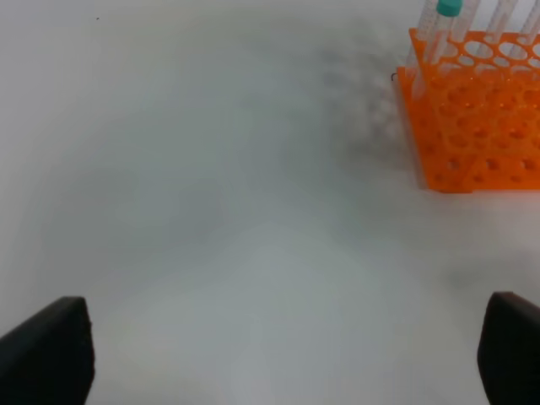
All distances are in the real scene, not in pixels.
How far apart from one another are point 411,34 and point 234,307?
33.6 cm

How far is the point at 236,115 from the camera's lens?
20.99 inches

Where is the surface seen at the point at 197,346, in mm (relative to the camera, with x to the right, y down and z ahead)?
(-56, 102, 373)

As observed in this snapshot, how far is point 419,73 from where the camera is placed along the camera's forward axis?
519 millimetres

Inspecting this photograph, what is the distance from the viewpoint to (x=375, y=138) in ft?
1.731

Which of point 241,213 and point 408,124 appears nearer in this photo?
point 241,213

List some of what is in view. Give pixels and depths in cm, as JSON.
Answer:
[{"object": "white table", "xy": [211, 211], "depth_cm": 45.1}, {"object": "rack", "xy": [472, 126], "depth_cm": 46.7}]

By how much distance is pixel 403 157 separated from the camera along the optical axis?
0.514m

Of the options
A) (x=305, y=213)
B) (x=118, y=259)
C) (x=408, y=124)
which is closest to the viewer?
(x=118, y=259)

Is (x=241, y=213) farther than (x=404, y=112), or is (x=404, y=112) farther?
(x=404, y=112)

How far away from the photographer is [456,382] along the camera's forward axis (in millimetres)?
374

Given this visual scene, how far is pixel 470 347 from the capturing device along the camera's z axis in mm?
392

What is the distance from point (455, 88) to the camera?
0.504 m

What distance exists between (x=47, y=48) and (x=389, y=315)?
1.524 ft

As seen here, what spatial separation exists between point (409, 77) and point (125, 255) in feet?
1.175

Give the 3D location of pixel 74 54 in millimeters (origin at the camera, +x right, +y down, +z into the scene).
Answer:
(-222, -168, 573)

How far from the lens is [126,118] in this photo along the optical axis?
1.692ft

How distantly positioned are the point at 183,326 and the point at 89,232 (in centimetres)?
11.8
